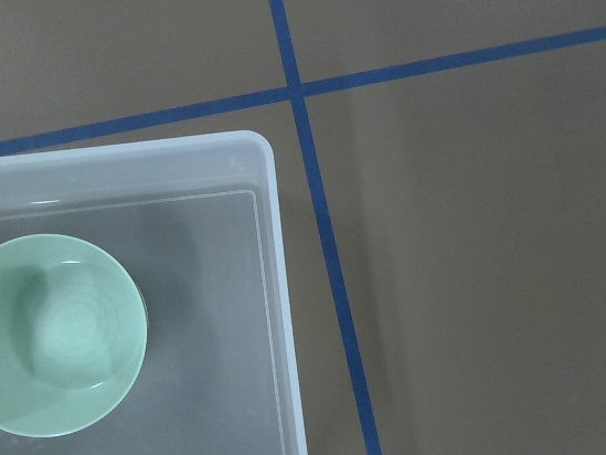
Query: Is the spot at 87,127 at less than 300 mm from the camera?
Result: No.
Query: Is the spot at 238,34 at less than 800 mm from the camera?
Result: Yes.
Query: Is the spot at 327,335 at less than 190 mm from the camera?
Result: No.
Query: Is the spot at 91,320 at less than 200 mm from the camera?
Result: No.
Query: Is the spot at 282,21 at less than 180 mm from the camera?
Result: No.
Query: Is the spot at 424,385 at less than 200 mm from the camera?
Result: No.
